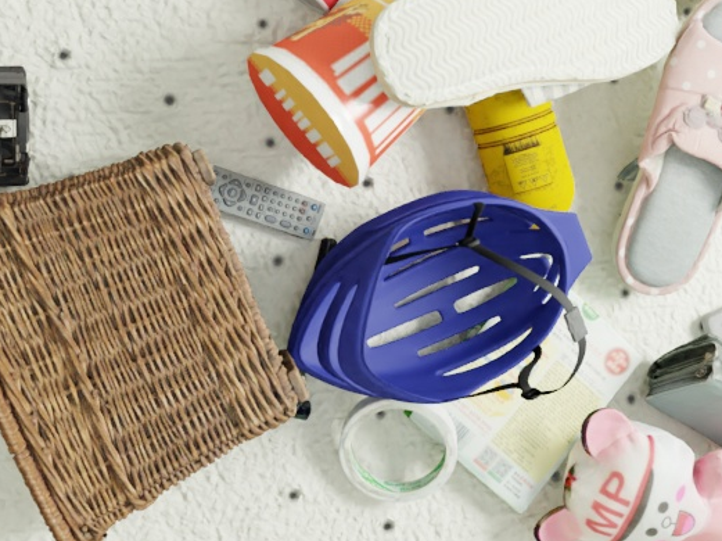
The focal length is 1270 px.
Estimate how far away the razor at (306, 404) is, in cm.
99.9
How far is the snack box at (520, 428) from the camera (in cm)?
106.0
